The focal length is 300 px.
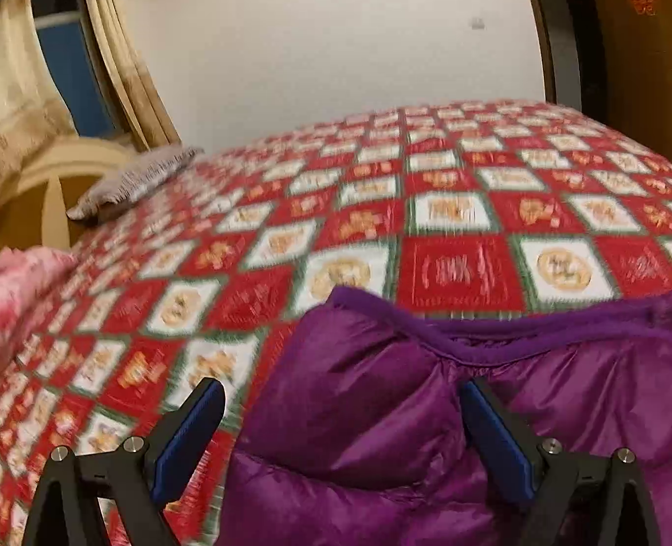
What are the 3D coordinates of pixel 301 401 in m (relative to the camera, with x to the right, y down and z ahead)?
(-0.011, 0.041, 0.090)

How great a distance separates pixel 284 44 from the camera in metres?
1.484

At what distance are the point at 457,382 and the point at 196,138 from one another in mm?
2337

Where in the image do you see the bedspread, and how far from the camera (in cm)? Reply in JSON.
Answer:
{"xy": [461, 270], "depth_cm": 22.4}

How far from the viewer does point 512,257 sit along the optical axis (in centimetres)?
22.0

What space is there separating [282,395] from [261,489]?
34 mm

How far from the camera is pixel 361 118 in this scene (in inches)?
36.81

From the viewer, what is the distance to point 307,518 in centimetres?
6.9

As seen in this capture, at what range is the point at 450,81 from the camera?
153.1cm

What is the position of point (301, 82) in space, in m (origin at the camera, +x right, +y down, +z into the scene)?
(-0.221, -1.211, 1.643)

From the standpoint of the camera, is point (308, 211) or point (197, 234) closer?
point (308, 211)

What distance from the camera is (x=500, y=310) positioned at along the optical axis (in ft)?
0.608

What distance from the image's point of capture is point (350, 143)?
2.134 ft

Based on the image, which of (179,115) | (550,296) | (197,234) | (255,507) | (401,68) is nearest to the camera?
(255,507)

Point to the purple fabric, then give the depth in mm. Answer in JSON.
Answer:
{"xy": [387, 447], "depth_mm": 82}

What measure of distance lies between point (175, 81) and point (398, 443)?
2.393 metres

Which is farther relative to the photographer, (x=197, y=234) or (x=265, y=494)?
(x=197, y=234)

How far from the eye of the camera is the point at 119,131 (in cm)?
124.5

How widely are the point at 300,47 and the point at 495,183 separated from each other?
70.54 inches
